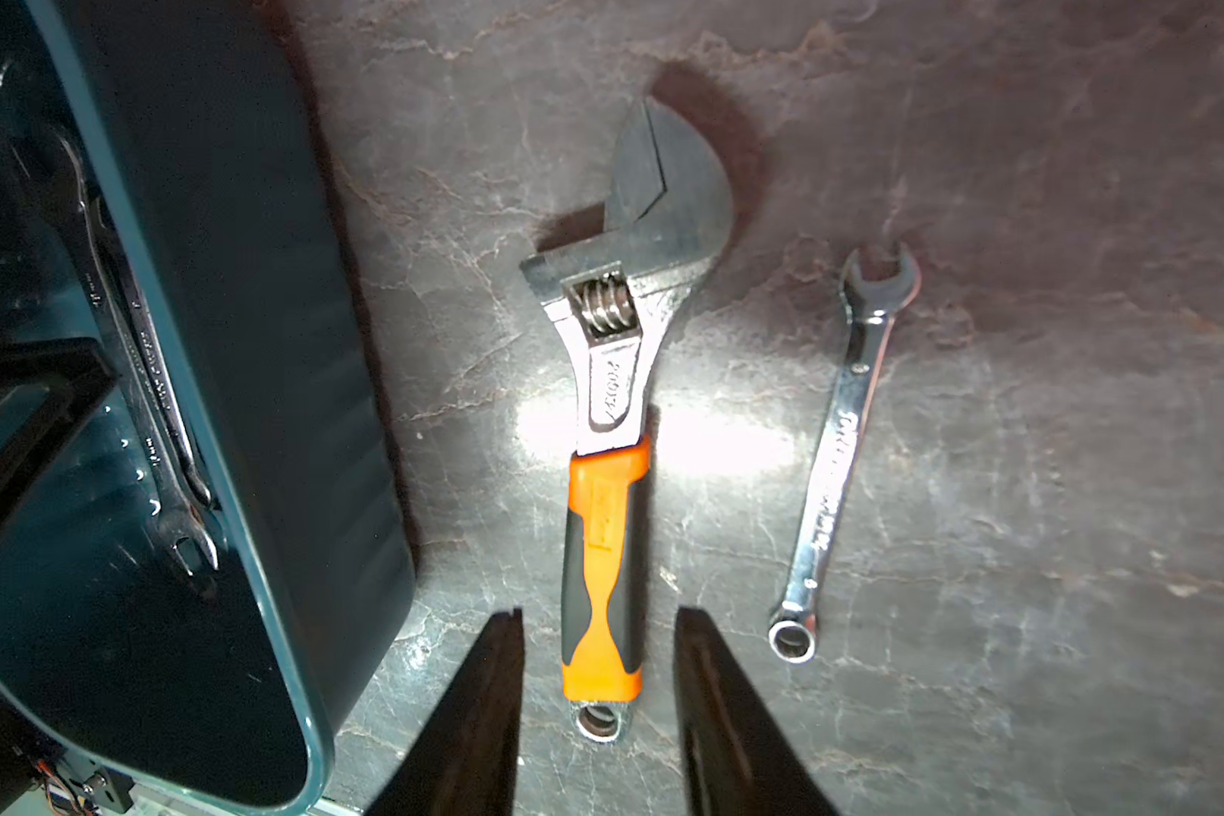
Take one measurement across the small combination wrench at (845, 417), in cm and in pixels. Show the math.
Actual span ≈ 11.3 cm
Edge pixels: (783, 659), (883, 274)
Span in pixels = sqrt((883 - 783)^2 + (659 - 274)^2) = 398 px
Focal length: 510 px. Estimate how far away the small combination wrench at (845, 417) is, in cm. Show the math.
Depth = focal length * actual span / span in pixels = 510 * 11.3 / 398 = 14.5 cm
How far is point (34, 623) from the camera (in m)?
0.197
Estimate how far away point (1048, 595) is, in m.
0.135
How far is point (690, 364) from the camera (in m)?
0.144
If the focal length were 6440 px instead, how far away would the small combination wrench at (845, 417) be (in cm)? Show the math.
Depth = focal length * actual span / span in pixels = 6440 * 11.3 / 398 = 182.8 cm
